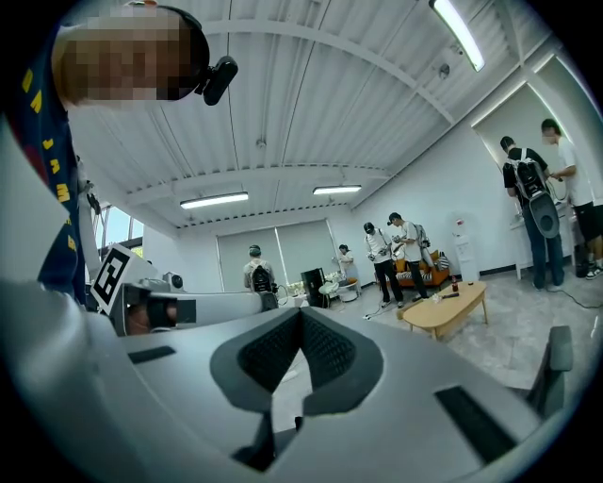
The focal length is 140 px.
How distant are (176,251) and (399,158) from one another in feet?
20.39

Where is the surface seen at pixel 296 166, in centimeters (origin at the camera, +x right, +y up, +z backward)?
(-8.8, 128.1, -241.6)

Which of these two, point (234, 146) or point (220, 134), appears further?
point (234, 146)

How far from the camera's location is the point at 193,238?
11.331ft

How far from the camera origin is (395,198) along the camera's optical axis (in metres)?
3.25

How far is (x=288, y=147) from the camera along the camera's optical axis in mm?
1946

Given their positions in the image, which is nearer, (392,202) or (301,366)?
(301,366)

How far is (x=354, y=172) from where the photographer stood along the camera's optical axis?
109.66 inches

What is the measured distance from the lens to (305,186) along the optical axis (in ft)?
10.45

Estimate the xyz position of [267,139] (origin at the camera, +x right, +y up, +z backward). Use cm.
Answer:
(-46.8, 134.4, -169.2)

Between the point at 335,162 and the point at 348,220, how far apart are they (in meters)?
2.69

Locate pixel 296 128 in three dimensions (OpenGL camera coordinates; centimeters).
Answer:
(-6.5, 146.0, -163.8)

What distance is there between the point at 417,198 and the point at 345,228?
8.104ft

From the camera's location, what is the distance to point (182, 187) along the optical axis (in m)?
1.82

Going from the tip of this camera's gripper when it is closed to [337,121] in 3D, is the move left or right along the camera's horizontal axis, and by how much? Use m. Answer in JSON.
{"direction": "right", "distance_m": 0.518}

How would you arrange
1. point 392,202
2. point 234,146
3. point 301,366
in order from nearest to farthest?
1. point 301,366
2. point 234,146
3. point 392,202

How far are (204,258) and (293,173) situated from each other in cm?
322.9

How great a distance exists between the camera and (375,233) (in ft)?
8.45

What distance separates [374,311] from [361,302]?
72.0 cm

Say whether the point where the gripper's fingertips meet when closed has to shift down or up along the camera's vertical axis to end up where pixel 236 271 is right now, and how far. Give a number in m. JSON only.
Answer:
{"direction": "down", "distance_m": 0.899}

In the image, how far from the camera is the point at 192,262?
3.29 m

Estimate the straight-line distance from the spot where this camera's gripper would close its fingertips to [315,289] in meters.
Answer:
3.73

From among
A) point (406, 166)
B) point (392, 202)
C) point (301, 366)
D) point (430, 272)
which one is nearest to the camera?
point (301, 366)

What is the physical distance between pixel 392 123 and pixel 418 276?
2609 mm

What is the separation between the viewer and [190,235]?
343.4cm

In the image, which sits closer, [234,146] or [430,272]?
[234,146]

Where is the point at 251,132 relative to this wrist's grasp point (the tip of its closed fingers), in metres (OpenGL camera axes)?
(-0.635, 1.392, -1.412)
